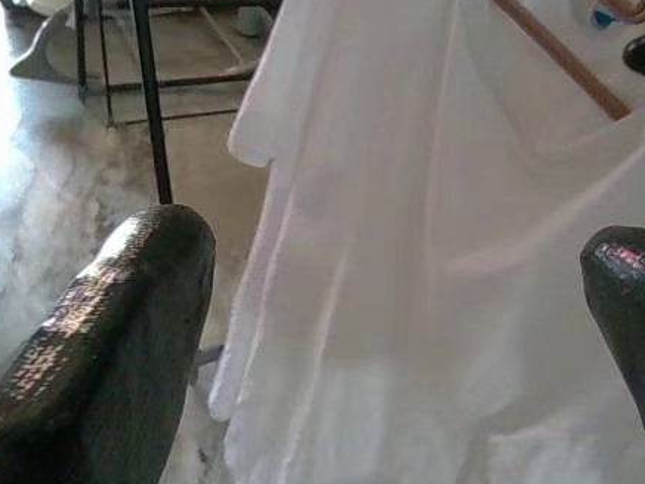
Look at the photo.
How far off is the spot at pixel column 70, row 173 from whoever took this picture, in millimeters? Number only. 1183
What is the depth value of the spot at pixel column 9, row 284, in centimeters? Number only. 97.3
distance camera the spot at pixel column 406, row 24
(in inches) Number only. 12.9
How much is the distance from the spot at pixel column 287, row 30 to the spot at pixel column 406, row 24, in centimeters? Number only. 6.8
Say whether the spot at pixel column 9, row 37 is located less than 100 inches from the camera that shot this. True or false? True.
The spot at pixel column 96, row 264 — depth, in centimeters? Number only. 7.9
